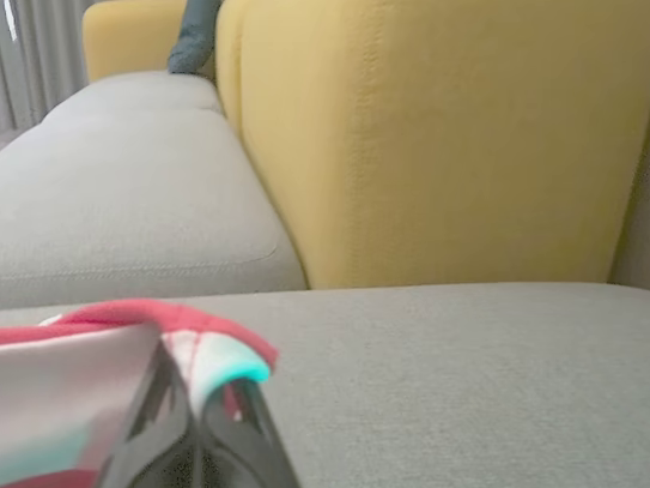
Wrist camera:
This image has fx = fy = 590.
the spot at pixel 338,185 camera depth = 64.7 cm
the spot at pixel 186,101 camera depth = 179.6 cm
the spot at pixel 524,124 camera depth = 61.8 cm
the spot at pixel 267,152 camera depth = 106.8 cm
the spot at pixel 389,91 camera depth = 59.5 cm
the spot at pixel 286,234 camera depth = 80.1 cm
